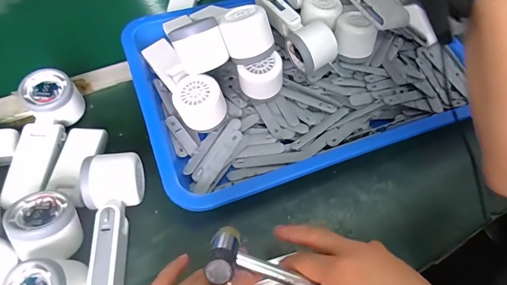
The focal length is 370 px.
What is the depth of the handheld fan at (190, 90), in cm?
47.8
